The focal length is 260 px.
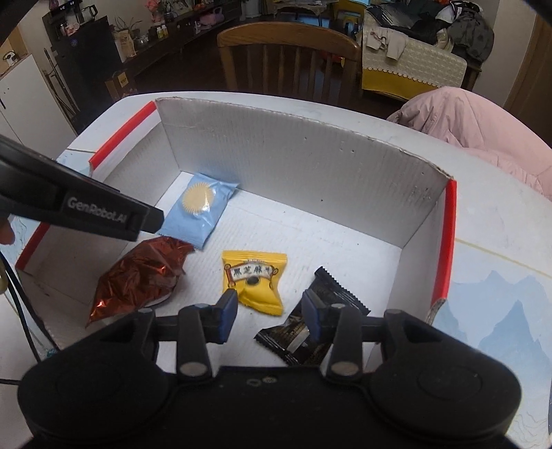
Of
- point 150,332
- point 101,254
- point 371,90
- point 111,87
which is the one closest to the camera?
point 150,332

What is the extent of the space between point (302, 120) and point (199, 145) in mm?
122

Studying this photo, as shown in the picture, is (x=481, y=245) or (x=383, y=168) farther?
(x=481, y=245)

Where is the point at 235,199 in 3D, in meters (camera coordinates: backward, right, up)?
(-0.277, -0.039, 0.039)

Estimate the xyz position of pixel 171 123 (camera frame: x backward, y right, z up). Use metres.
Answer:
(-0.237, -0.103, 0.116)

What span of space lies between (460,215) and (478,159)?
0.152 meters

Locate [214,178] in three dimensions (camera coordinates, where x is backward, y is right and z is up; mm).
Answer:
(-288, -65, 66)

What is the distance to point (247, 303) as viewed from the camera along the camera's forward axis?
0.206m

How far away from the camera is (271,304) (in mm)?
202

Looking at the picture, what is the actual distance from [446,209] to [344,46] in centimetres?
65.7

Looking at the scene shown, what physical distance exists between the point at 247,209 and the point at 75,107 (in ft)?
7.696

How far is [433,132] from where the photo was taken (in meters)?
0.463

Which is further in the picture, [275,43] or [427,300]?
[275,43]

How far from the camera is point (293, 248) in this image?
245 mm

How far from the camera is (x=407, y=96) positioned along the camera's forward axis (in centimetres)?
137.5

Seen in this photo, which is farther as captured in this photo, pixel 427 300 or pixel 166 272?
pixel 166 272

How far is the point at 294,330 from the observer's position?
0.182 meters

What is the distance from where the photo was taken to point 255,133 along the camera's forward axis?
8.21 inches

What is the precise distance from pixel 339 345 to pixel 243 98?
16.58 inches

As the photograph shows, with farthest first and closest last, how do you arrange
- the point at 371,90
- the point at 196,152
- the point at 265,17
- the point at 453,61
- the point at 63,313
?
the point at 265,17 > the point at 371,90 > the point at 453,61 > the point at 196,152 > the point at 63,313

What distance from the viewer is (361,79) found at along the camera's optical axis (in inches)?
55.81

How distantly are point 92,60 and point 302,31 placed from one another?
192.5 cm

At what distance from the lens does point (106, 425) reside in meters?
0.032
